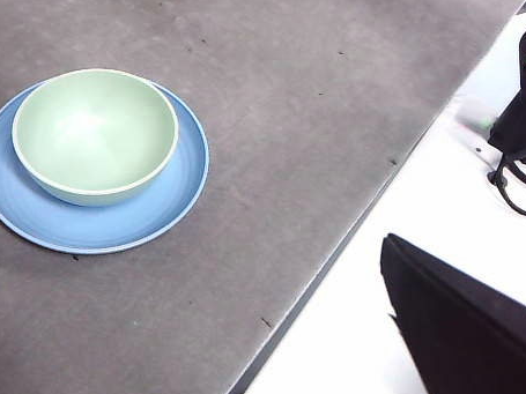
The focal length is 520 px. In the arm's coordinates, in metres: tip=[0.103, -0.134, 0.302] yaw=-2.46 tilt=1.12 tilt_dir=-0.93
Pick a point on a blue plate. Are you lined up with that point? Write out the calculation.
Blue plate: pixel (58, 225)
Going straight down, the gripper lands: below the image
Error right in the image ≈ -0.091 m
Error up in the image ≈ 0.178 m
Image right, in the arm's axes = (cos(yaw), sin(yaw)) = (cos(-2.46), sin(-2.46)) = (-0.777, -0.630)
Image up, in the arm's axes = (-sin(yaw), cos(yaw)) = (0.630, -0.777)
Move = error right * image right + error up * image up = -0.091 * (-0.777, -0.630) + 0.178 * (0.630, -0.777) = (0.183, -0.081) m
New position = tip + move = (0.103, -0.134) + (0.183, -0.081) = (0.286, -0.215) m
Length of the move = sqrt(0.183^2 + (-0.081)^2) = 0.200 m
Lined up (within 0.02 m)? 0.200 >= 0.02, so no
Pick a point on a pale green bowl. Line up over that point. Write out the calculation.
Pale green bowl: pixel (94, 135)
Going straight down, the gripper lands: below the image
Error right in the image ≈ -0.073 m
Error up in the image ≈ 0.275 m
Image right, in the arm's axes = (cos(yaw), sin(yaw)) = (cos(-2.46), sin(-2.46)) = (-0.777, -0.630)
Image up, in the arm's axes = (-sin(yaw), cos(yaw)) = (0.630, -0.777)
Move = error right * image right + error up * image up = -0.073 * (-0.777, -0.630) + 0.275 * (0.630, -0.777) = (0.230, -0.168) m
New position = tip + move = (0.103, -0.134) + (0.230, -0.168) = (0.333, -0.302) m
Length of the move = sqrt(0.230^2 + (-0.168)^2) = 0.285 m
Lined up already (within 0.02 m)? 0.285 >= 0.02, so no
